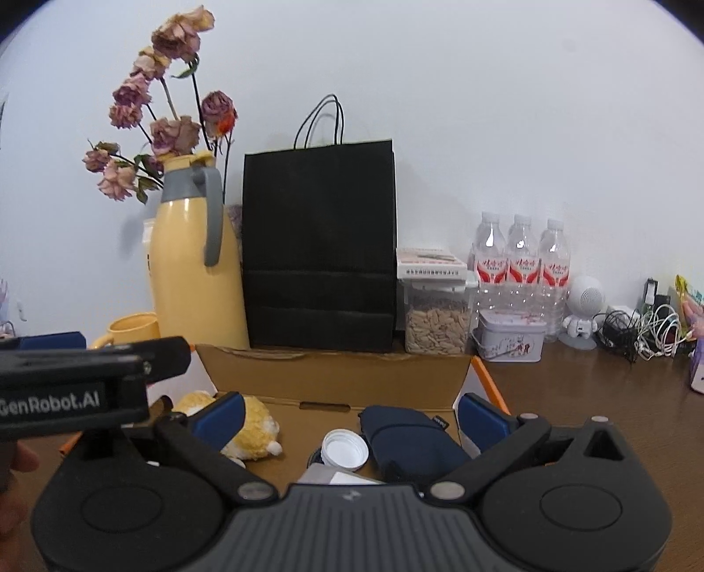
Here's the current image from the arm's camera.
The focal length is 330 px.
Query: How far off is the spot at pixel (389,286) from whoever took this picture? [cm] Round it.
Result: The spot at pixel (389,286) lies at roughly 49 cm from the camera.
Query: How far off is the spot at pixel (87,207) from whoever took this picture? [cm] Round it.
Result: The spot at pixel (87,207) lies at roughly 68 cm from the camera.
Query: How far off is the spot at pixel (534,78) from whoever took this picture? [cm] Round it.
Result: The spot at pixel (534,78) lies at roughly 43 cm from the camera.
Query: How far off is the spot at pixel (313,170) from whoever took this picture? [cm] Round it.
Result: The spot at pixel (313,170) lies at roughly 46 cm from the camera.
Query: How far off is the spot at pixel (542,108) from whoever took this picture? [cm] Round it.
Result: The spot at pixel (542,108) lies at roughly 44 cm from the camera.
Query: How far off is the spot at pixel (148,212) from whoever took this picture? [cm] Round it.
Result: The spot at pixel (148,212) lies at roughly 65 cm from the camera.
Query: Determine whether the spot at pixel (133,337) is positioned at a distance of less than 55 cm from the camera. True or false?
Result: True.
Query: Distance between the spot at pixel (534,78) and the spot at pixel (389,286) please
[cm] Round it.
Result: Between the spot at pixel (534,78) and the spot at pixel (389,286), the distance is 50 cm.
